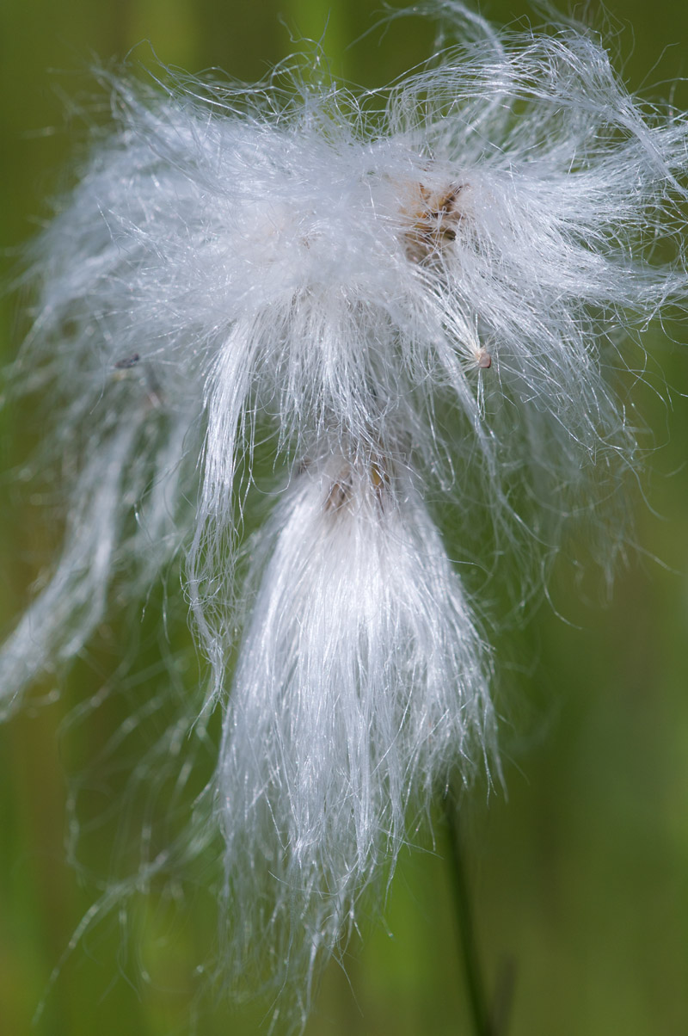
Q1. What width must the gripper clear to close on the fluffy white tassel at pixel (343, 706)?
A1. 2.0 cm

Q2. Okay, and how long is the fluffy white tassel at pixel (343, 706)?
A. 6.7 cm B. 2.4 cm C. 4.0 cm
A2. C

